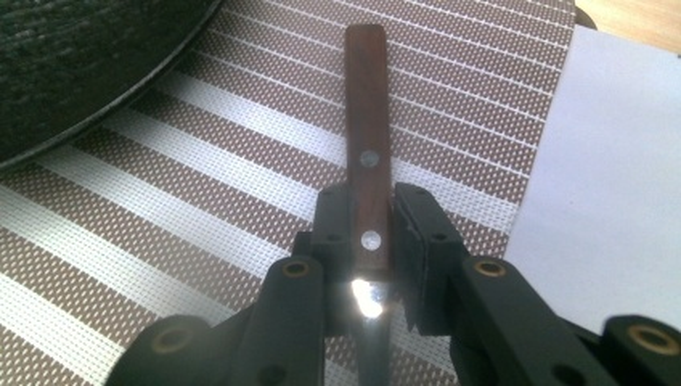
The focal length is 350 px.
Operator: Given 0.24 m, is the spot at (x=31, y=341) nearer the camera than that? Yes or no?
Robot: yes
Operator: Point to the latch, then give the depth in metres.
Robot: I can't answer that: there isn't a latch in the photo.
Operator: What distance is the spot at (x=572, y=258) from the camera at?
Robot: It's about 0.106 m away.
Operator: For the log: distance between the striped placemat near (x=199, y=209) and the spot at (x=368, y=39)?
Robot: I'd say 0.077 m.
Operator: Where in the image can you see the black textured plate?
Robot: (x=73, y=65)
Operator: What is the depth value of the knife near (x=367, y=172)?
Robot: Its depth is about 0.093 m.
